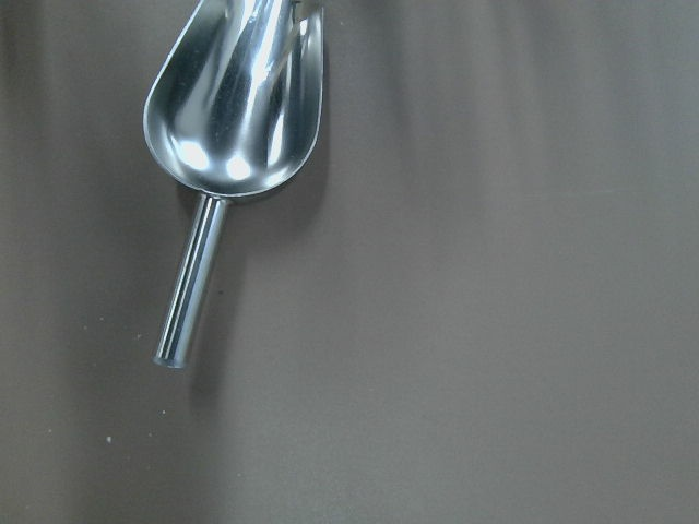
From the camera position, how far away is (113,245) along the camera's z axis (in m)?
0.319

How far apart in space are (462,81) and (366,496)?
276 mm

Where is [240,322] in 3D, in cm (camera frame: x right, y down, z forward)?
(-7.0, 4.0, 32.0)

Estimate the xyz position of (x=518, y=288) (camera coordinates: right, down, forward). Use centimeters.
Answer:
(10.9, 1.9, 33.0)

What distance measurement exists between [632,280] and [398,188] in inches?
6.58

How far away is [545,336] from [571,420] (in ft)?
0.187

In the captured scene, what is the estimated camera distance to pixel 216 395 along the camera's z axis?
0.318 meters

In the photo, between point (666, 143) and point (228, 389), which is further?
point (666, 143)

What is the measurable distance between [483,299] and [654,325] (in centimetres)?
11.6

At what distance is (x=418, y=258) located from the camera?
0.327 metres

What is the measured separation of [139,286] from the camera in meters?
0.318

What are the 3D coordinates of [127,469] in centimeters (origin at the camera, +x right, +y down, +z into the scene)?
(-13.9, 13.0, 31.3)

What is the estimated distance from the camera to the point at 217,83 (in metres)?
0.302

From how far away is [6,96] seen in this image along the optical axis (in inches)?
12.58

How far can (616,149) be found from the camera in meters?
0.337

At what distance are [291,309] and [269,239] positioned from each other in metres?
0.047

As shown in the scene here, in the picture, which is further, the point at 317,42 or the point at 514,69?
the point at 514,69

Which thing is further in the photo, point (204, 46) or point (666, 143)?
point (666, 143)

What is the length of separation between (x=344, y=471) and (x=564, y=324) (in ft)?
0.559

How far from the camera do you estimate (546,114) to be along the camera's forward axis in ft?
1.102

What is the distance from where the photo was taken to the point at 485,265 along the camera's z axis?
0.329 m
